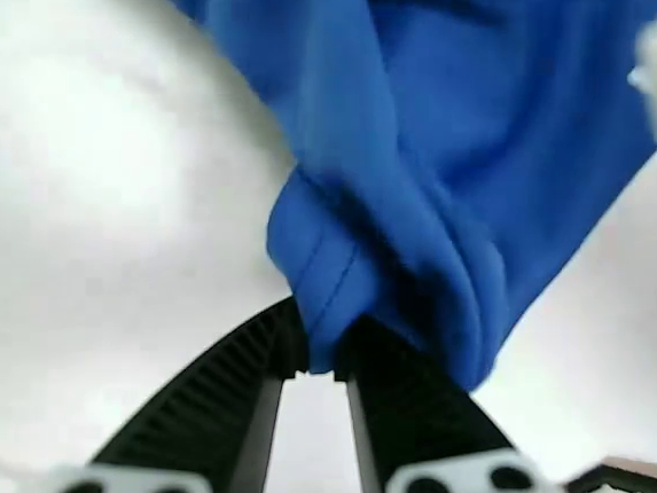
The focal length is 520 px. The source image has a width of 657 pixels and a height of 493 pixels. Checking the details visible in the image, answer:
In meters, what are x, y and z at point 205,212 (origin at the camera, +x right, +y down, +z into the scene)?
(-0.035, -0.010, 0.148)

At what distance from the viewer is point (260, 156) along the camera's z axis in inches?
5.53

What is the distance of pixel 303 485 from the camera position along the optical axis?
20.1 centimetres

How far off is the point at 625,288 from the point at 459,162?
71 millimetres

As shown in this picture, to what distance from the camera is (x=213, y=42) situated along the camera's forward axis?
12.7 cm

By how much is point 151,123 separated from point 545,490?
11.9 cm

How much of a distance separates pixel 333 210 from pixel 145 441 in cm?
7.1

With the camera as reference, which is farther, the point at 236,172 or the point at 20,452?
the point at 20,452

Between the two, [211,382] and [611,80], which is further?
[611,80]

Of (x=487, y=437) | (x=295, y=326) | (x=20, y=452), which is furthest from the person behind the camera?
(x=20, y=452)

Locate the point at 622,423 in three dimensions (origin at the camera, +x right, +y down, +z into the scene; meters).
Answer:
(0.107, 0.064, 0.187)

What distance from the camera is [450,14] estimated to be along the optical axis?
5.00 inches

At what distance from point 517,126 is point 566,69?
1.8cm

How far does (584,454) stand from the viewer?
0.637 feet

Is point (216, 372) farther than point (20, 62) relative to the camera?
No

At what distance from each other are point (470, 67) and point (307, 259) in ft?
0.21

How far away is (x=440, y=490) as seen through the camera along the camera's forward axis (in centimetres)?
7.5

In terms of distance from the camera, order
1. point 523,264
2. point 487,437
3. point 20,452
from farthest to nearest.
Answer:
point 20,452 > point 523,264 > point 487,437

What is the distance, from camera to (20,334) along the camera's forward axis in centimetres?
16.8

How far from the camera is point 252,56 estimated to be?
12.1 centimetres

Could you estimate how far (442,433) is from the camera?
0.09 m

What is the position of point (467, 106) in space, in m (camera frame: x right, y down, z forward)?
(0.037, -0.037, 0.137)

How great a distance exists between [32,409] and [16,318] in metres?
0.04
